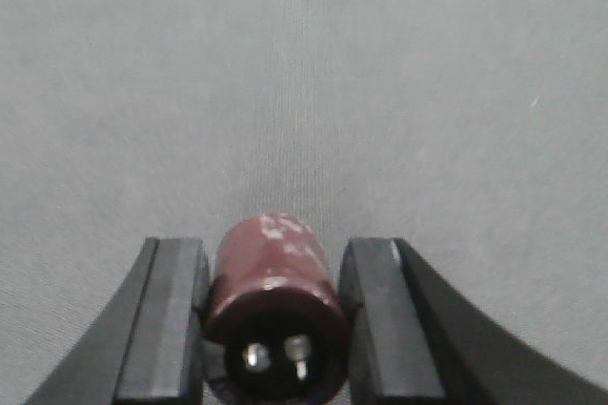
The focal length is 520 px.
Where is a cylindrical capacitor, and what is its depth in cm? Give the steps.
Location: (276, 318)
Opposite edges: (209, 308), (340, 308)
Size in pixels = 340 − 209 = 131 px
True size ≈ 2.6 cm
Distance from the camera = focal length × true size / size in pixels = 520 × 2.6 / 131 = 10.3 cm
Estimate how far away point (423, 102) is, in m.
0.392
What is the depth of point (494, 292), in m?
0.302
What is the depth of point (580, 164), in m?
0.365
